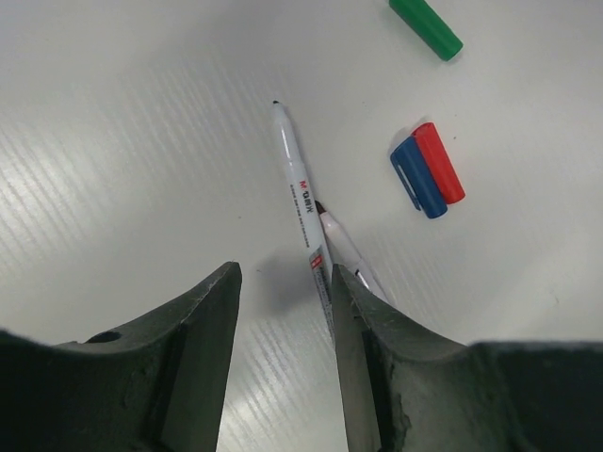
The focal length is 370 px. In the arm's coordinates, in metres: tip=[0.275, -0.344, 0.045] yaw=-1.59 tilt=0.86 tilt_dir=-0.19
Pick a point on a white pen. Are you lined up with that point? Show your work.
White pen: at (318, 259)
Where the gripper would land, going straight down: (292, 265)
Gap right in the image ≈ 0.013 m
Gap up in the image ≈ 0.002 m
Image right, in the arm's axes = (cos(yaw), sin(yaw)) = (cos(-1.59), sin(-1.59)) = (-0.019, -1.000)
Image up, in the arm's axes = (-sin(yaw), cos(yaw)) = (1.000, -0.019)
Move = gap right × image right + gap up × image up = 0.013 × (-0.019, -1.000) + 0.002 × (1.000, -0.019) = (0.002, -0.013) m
New position = tip + move = (0.275, -0.344) + (0.002, -0.013) = (0.277, -0.357) m
Distance to move = √(0.002² + (-0.013)²) = 0.013 m
Lined up (within 0.02 m)? 0.013 < 0.02, so yes
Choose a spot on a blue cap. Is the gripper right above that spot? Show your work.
Blue cap: at (407, 159)
Where the gripper would land, going straight down: (292, 265)
Gap right in the image ≈ 0.055 m
Gap up in the image ≈ 0.051 m
Image right, in the arm's axes = (cos(yaw), sin(yaw)) = (cos(-1.59), sin(-1.59)) = (-0.019, -1.000)
Image up, in the arm's axes = (-sin(yaw), cos(yaw)) = (1.000, -0.019)
Move = gap right × image right + gap up × image up = 0.055 × (-0.019, -1.000) + 0.051 × (1.000, -0.019) = (0.050, -0.056) m
New position = tip + move = (0.275, -0.344) + (0.050, -0.056) = (0.325, -0.400) m
Distance to move = √(0.050² + (-0.056)²) = 0.075 m
Lined up (within 0.02 m)? 0.075 ≥ 0.02, so no
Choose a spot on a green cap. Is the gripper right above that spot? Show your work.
Green cap: at (417, 13)
Where the gripper would land, going straight down: (292, 265)
Gap right in the image ≈ 0.059 m
Gap up in the image ≈ 0.119 m
Image right, in the arm's axes = (cos(yaw), sin(yaw)) = (cos(-1.59), sin(-1.59)) = (-0.019, -1.000)
Image up, in the arm's axes = (-sin(yaw), cos(yaw)) = (1.000, -0.019)
Move = gap right × image right + gap up × image up = 0.059 × (-0.019, -1.000) + 0.119 × (1.000, -0.019) = (0.118, -0.061) m
New position = tip + move = (0.275, -0.344) + (0.118, -0.061) = (0.393, -0.405) m
Distance to move = √(0.118² + (-0.061)²) = 0.133 m
Lined up (within 0.02 m)? 0.133 ≥ 0.02, so no
